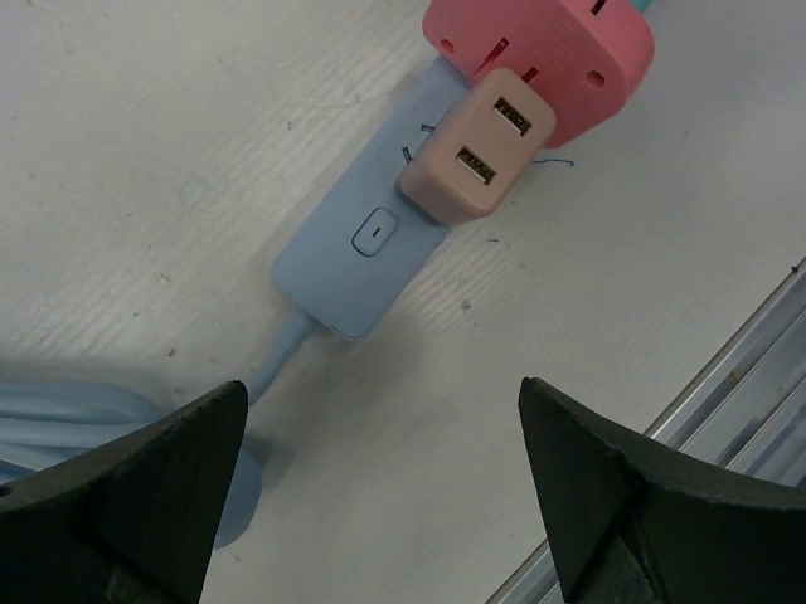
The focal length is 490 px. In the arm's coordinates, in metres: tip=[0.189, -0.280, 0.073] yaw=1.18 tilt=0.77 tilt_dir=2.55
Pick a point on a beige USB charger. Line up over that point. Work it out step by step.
Beige USB charger: at (479, 157)
Where the gripper would land: (361, 350)
Gap right in the image ~ 0.025 m
Gap up in the image ~ 0.067 m
Image right, in the arm's axes = (cos(yaw), sin(yaw)) = (cos(1.18), sin(1.18)) = (0.381, 0.925)
Image up, in the arm's axes = (-sin(yaw), cos(yaw)) = (-0.925, 0.381)
Move = gap right * image right + gap up * image up = 0.025 * (0.381, 0.925) + 0.067 * (-0.925, 0.381) = (-0.052, 0.049) m
Target = tip + move = (0.189, -0.280) + (-0.052, 0.049) = (0.137, -0.231) m
Length of the move = sqrt((-0.052)**2 + 0.049**2) = 0.071 m
Already lined up (within 0.02 m)? 0.071 >= 0.02, so no
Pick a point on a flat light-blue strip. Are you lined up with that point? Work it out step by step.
Flat light-blue strip: at (359, 246)
Where the gripper would land: (361, 350)
Gap right in the image ~ -0.003 m
Gap up in the image ~ 0.044 m
Image right, in the arm's axes = (cos(yaw), sin(yaw)) = (cos(1.18), sin(1.18)) = (0.381, 0.925)
Image up, in the arm's axes = (-sin(yaw), cos(yaw)) = (-0.925, 0.381)
Move = gap right * image right + gap up * image up = -0.003 * (0.381, 0.925) + 0.044 * (-0.925, 0.381) = (-0.042, 0.014) m
Target = tip + move = (0.189, -0.280) + (-0.042, 0.014) = (0.147, -0.266) m
Length of the move = sqrt((-0.042)**2 + 0.014**2) = 0.044 m
Lined up (within 0.02 m)? 0.044 >= 0.02, so no
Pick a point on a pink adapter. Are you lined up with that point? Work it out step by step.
Pink adapter: at (542, 50)
Where the gripper would land: (361, 350)
Gap right in the image ~ 0.045 m
Gap up in the image ~ 0.099 m
Image right, in the arm's axes = (cos(yaw), sin(yaw)) = (cos(1.18), sin(1.18)) = (0.381, 0.925)
Image up, in the arm's axes = (-sin(yaw), cos(yaw)) = (-0.925, 0.381)
Move = gap right * image right + gap up * image up = 0.045 * (0.381, 0.925) + 0.099 * (-0.925, 0.381) = (-0.074, 0.079) m
Target = tip + move = (0.189, -0.280) + (-0.074, 0.079) = (0.115, -0.201) m
Length of the move = sqrt((-0.074)**2 + 0.079**2) = 0.108 m
Lined up (within 0.02 m)? 0.108 >= 0.02, so no
